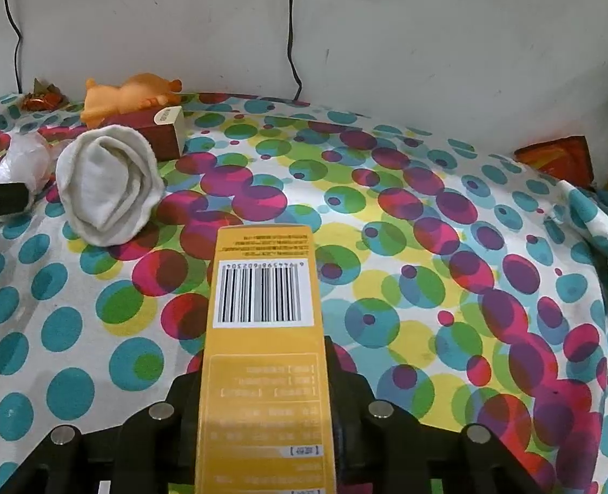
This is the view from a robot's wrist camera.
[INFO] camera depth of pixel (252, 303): 3.3in
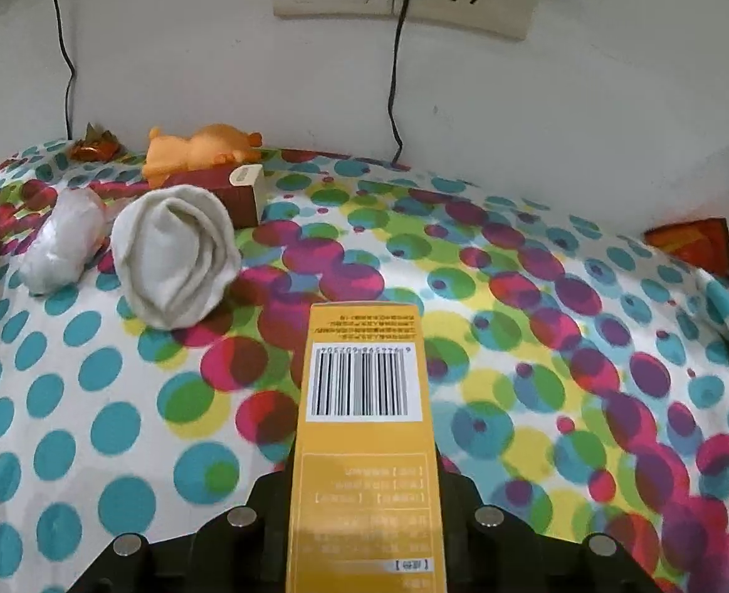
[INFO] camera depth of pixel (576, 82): 7.8in
